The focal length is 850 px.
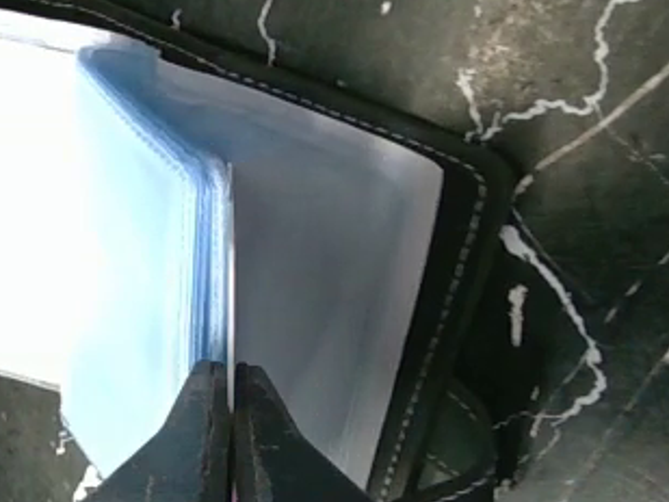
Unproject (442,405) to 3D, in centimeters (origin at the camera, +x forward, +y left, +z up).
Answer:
(15.6, -1.9, -2.8)

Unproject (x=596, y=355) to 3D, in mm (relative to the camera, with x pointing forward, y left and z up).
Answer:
(139, -41, -17)

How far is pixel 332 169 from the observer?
14.9 cm

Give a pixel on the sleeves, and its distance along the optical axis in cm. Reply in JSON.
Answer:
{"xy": [20, 202], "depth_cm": 18.3}

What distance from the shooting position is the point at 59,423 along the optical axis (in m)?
0.238

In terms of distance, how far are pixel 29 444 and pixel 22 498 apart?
0.026 meters

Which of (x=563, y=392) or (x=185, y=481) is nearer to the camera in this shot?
(x=185, y=481)

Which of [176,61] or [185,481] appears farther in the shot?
[176,61]

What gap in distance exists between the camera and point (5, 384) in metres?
0.247

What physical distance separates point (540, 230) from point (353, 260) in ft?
0.106

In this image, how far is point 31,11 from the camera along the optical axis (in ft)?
0.571

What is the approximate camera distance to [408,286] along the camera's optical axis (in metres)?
0.149

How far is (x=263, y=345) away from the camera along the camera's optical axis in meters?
0.157

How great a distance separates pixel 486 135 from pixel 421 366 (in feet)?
0.141

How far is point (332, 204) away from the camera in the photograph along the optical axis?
0.491ft

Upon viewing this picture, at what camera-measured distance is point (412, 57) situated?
0.139 meters

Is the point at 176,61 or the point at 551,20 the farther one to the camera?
the point at 176,61

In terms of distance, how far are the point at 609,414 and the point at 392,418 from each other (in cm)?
3.8
